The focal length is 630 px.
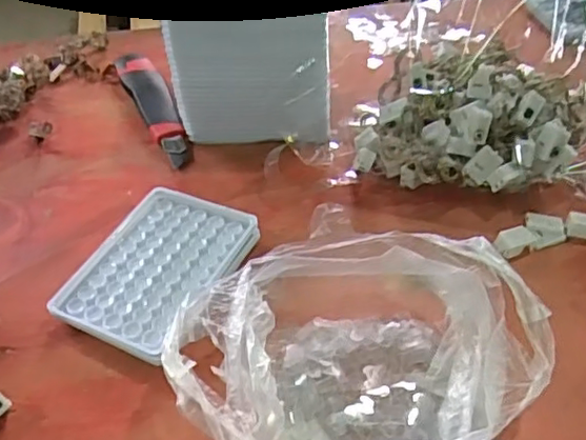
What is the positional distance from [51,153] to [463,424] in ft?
1.36

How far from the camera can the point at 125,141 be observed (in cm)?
56.8

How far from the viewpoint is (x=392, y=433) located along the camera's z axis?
36.4 centimetres

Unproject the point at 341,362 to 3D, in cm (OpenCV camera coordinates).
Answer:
(3.1, 9.1, 39.9)

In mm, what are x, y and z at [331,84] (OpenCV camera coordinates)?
(39, -135, 625)

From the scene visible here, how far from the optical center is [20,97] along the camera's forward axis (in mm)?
603

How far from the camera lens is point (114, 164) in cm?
54.6

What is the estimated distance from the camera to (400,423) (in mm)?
369

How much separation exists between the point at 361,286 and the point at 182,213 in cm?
14.8

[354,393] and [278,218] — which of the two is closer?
[354,393]

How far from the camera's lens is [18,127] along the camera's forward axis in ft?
1.93

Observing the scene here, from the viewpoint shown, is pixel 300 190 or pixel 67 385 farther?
pixel 300 190

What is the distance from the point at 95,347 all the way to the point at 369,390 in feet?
0.60

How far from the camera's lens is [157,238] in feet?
1.51

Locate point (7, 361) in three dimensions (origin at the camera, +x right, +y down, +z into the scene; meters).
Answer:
(-0.187, 0.093, 0.411)

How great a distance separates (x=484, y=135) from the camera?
473mm

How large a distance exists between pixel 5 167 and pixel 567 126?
47.0 cm

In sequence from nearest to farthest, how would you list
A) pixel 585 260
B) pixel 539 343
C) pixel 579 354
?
pixel 539 343 < pixel 579 354 < pixel 585 260

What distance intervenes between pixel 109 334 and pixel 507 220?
306mm

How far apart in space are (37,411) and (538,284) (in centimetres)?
34.5

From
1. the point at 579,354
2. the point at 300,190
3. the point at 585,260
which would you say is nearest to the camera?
the point at 579,354

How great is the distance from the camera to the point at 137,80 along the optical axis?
0.62 m
